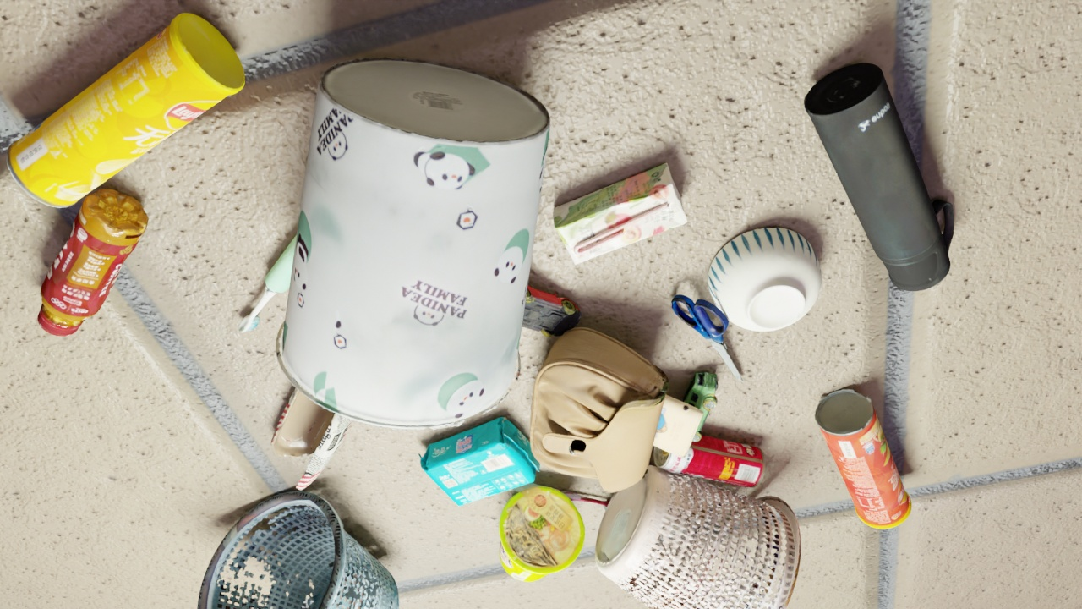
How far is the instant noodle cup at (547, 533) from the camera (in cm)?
103.8
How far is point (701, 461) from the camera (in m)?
0.963
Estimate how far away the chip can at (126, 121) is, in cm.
66.6
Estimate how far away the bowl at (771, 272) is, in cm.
81.4
